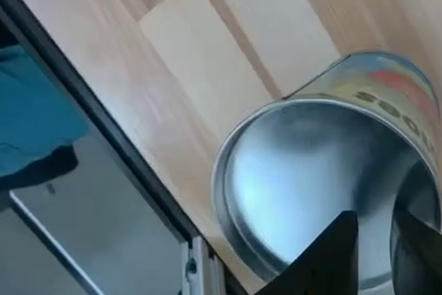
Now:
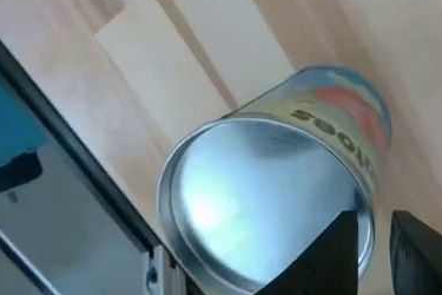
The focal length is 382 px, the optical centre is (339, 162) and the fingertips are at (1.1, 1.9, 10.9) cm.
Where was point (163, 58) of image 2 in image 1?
[205, 46]
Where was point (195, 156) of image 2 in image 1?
[250, 141]
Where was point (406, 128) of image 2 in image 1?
out of view
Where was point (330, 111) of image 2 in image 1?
[390, 94]
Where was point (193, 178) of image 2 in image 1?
[248, 165]
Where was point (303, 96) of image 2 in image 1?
[358, 79]
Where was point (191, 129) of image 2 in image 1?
[246, 114]
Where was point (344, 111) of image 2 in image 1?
[403, 95]
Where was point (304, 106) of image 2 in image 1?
[364, 88]
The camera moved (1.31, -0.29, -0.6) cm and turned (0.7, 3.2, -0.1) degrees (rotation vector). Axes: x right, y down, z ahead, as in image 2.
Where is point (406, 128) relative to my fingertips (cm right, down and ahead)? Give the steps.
Same point in image 1: out of view, so can't triangulate
Depth: about 20.0 cm
Right of the camera = (x - centre x) * depth / focal length = (406 - 339) * 20.0 / 382 = 3.5 cm
Down from the camera = (y - centre y) * depth / focal length = (128 - 162) * 20.0 / 382 = -1.8 cm
Offset = (right, down, depth) - fingertips = (3.5, -1.8, 20.0) - (1.1, 1.9, 10.9) = (2.4, -3.7, 9.1) cm
Would the fingertips close on that exact spot? no
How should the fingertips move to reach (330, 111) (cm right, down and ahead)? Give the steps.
Same point in image 1: (390, 94)
Lens distortion: small
Corrected for the turn = (390, 94) rotated by (-0.7, -3.2, 0.1) degrees = (368, 99)
Parallax in x = 368 - 330 = 38 px
Pixels from centre = 368 - 339 = 29 px
Depth = (focal length * move right - pixels from centre * move ahead) / parallax = (382 * 1.31 - 29 * (-0.6)) / 38 = (500.42 - (-17.4)) / 38 = 517.82 / 38 = 13.6 cm
Right of the camera = (x - centre x) * depth / focal length = (330 - 339) * 13.6 / 382 = -0.3 cm
Down from the camera = (y - centre y) * depth / focal length = (111 - 162) * 13.6 / 382 = -1.8 cm
Offset = (right, down, depth) - fingertips = (-0.3, -1.8, 13.6) - (1.1, 1.9, 10.9) = (-1.4, -3.7, 2.7) cm
Would the fingertips close on that exact spot? no
